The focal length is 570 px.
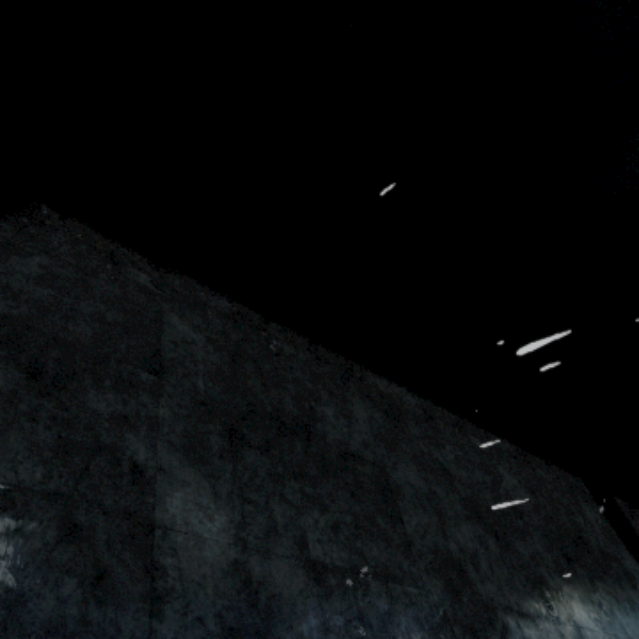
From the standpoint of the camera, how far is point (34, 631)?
264 centimetres

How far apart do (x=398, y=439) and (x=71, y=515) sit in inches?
152

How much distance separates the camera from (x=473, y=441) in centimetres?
771

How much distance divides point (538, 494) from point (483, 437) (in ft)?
3.51

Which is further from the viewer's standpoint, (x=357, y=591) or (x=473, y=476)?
(x=473, y=476)

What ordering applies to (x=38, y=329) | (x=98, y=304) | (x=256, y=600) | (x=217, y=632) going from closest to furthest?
(x=217, y=632) → (x=256, y=600) → (x=38, y=329) → (x=98, y=304)

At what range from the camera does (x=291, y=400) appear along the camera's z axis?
540 cm

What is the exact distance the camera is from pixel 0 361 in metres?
3.52

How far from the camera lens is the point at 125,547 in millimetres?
3216

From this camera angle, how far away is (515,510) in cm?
707

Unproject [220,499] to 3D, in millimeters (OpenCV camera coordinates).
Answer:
(-671, 1238, 3937)

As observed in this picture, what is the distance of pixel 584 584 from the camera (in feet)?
22.7

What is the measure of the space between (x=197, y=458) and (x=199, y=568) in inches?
31.8

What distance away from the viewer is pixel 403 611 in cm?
439

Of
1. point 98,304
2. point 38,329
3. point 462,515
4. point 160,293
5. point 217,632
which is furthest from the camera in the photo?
point 462,515

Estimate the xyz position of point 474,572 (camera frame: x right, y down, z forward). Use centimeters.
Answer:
(148, 241, 545)

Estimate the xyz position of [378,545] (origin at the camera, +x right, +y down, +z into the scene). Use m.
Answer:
(0.50, 1.88, 4.75)

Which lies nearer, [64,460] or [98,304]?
[64,460]

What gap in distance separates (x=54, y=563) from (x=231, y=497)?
133 centimetres

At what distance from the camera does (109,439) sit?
3658 mm

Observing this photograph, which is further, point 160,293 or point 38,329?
point 160,293

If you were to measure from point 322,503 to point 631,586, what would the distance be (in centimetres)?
579

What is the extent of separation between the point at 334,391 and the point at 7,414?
3.40 m
